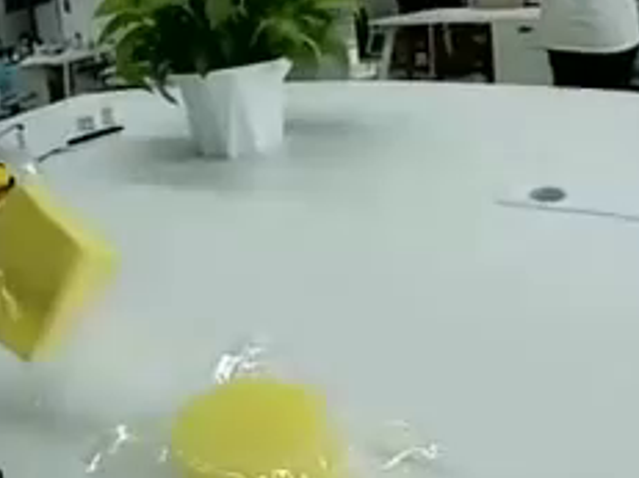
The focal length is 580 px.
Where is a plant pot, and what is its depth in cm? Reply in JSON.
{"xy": [233, 106], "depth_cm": 76.7}
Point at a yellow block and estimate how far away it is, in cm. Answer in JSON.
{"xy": [37, 263], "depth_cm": 27.6}
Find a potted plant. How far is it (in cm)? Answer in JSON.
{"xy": [217, 23], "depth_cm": 66.8}
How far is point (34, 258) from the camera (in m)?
0.277
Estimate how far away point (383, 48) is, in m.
4.027
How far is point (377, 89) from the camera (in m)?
1.156
